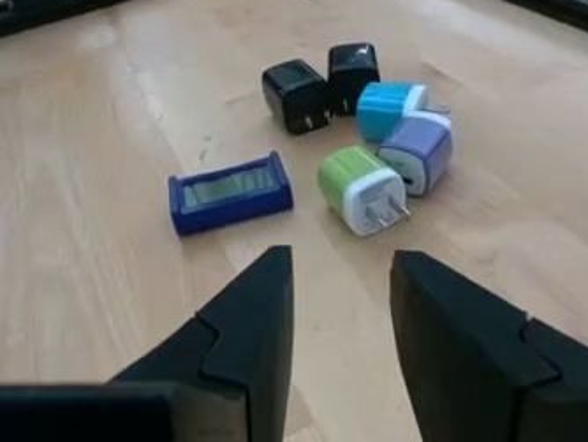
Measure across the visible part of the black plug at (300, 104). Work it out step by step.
True span ~ 4.7 cm
Edge pixels: (286, 61), (309, 131)
Span in pixels = sqrt((309 - 286)**2 + (131 - 61)**2) = 74 px
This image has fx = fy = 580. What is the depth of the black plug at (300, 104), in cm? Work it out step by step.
Distance from the camera = focal length * true span / span in pixels = 580 * 4.7 / 74 = 36.8 cm
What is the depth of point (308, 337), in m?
0.231
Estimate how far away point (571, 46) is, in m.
0.393
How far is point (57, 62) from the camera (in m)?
0.523
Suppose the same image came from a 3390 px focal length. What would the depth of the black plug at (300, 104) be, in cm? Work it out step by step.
Distance from the camera = focal length * true span / span in pixels = 3390 * 4.7 / 74 = 215.3 cm
